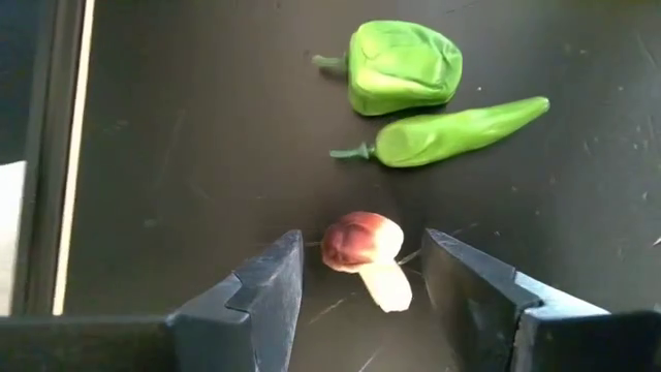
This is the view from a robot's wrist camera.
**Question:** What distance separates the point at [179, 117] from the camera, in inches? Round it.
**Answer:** From the viewpoint of this photo, the point at [179, 117] is 5 inches away.

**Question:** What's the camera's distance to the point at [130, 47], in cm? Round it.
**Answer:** The depth of the point at [130, 47] is 14 centimetres.

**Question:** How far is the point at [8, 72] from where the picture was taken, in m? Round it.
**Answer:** Looking through the camera, the point at [8, 72] is about 0.15 metres away.

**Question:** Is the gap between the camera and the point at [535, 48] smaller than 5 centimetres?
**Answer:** No

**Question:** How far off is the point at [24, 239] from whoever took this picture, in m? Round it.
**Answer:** In this image, the depth of the point at [24, 239] is roughly 0.14 metres.

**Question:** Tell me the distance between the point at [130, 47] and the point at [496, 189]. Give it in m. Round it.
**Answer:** Measured point to point, the point at [130, 47] and the point at [496, 189] are 0.16 metres apart.

